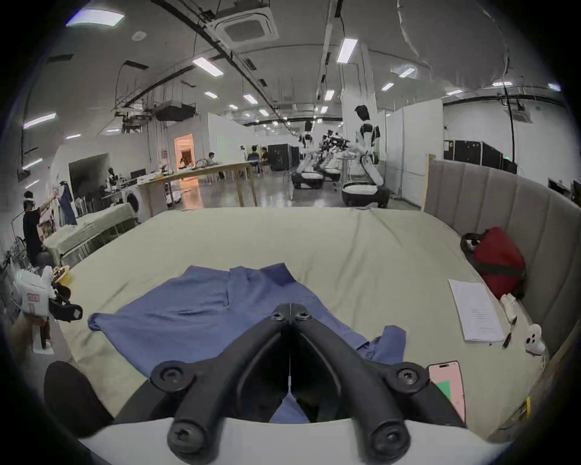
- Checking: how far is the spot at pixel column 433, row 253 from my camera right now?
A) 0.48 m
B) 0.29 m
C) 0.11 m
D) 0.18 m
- A) 0.48 m
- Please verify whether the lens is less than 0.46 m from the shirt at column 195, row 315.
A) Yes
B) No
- A) Yes
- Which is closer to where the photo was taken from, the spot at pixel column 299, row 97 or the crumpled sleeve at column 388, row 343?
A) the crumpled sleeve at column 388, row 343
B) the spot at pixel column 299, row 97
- A) the crumpled sleeve at column 388, row 343
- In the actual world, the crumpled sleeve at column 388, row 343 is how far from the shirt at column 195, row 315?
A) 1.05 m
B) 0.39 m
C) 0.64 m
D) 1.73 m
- B) 0.39 m
